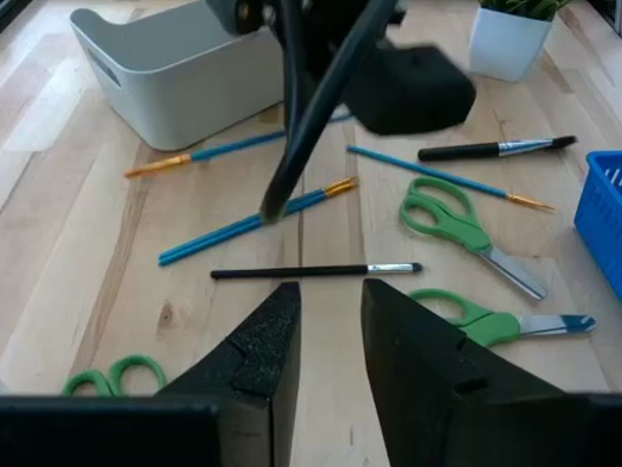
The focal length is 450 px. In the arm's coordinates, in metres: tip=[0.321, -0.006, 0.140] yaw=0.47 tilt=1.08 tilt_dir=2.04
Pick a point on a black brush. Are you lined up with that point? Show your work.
Black brush: pixel (315, 271)
Going straight down, the gripper lands: below the image
Offset right in the image ~ 0.005 m
Offset up in the image ~ 0.118 m
Image right, in the arm's axes = (cos(yaw), sin(yaw)) = (cos(0.47), sin(0.47)) = (0.892, 0.453)
Image up, in the arm's axes = (-sin(yaw), cos(yaw)) = (-0.453, 0.892)
Move = offset right * image right + offset up * image up = 0.005 * (0.892, 0.453) + 0.118 * (-0.453, 0.892) = (-0.049, 0.108) m
Target = tip + move = (0.321, -0.006) + (-0.049, 0.108) = (0.272, 0.102) m
Length of the move = sqrt((-0.049)**2 + 0.108**2) = 0.119 m
Lined up (within 0.02 m)? 0.119 >= 0.02, so no
